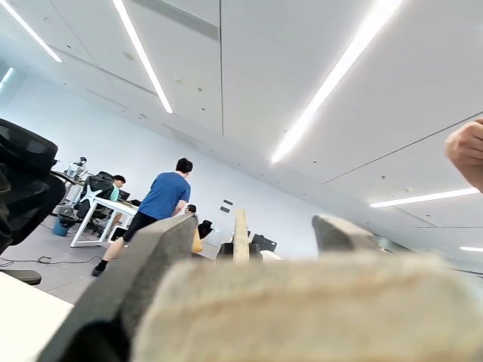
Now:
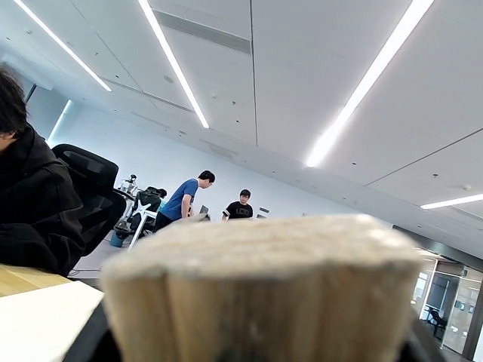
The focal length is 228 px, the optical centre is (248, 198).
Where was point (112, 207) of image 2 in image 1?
[49, 192]
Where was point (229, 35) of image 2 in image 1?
[196, 17]
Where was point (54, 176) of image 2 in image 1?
out of view
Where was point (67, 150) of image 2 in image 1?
[0, 125]
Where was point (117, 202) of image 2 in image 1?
[55, 186]
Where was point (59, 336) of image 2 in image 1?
out of view
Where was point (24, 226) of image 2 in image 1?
out of view
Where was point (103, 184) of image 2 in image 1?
[39, 165]
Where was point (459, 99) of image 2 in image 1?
[407, 109]
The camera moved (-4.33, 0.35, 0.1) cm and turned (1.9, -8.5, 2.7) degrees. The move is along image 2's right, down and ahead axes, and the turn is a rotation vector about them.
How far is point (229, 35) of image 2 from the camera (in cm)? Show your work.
In image 1: (196, 17)
Lens distortion: small
Without the rotation = (196, 17) rotated by (-1.9, 8.5, -2.7) degrees = (224, 35)
Disparity in x = 224 - 229 = -5 px, too small to triangulate
Depth by eye ≈ 199.4 cm
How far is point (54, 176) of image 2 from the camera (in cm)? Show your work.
In image 1: out of view, so can't triangulate
Depth by eye ≈ 71.8 cm
